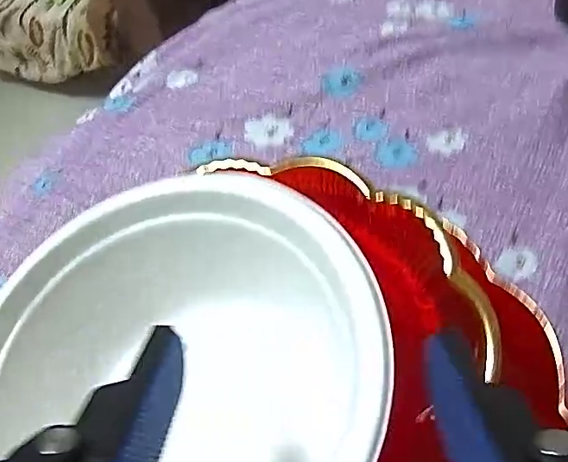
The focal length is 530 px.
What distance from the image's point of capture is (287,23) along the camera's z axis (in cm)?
35.7

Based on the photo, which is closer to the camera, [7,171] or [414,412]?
[414,412]

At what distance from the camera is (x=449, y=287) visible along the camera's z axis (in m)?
0.14

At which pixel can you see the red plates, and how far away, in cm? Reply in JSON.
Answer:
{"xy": [448, 293], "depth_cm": 13.4}

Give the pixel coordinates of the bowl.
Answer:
(268,379)

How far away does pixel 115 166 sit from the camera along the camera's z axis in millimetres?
314

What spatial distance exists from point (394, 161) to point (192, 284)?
14.2 cm

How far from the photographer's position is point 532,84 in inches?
10.62

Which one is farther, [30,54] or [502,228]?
[30,54]

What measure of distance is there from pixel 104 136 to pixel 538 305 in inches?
10.90

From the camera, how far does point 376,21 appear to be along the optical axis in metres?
0.34

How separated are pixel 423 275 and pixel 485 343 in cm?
2.6

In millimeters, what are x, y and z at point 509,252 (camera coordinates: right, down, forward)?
(98, 10, 217)

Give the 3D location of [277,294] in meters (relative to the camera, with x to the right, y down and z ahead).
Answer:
(-0.002, 0.018, 0.153)

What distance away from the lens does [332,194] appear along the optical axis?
17.0cm

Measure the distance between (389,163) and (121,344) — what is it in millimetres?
163

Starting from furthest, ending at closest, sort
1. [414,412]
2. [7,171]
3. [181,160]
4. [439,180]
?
[7,171] → [181,160] → [439,180] → [414,412]

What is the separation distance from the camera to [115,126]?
33.6 centimetres

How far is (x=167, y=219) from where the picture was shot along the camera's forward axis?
0.536 ft
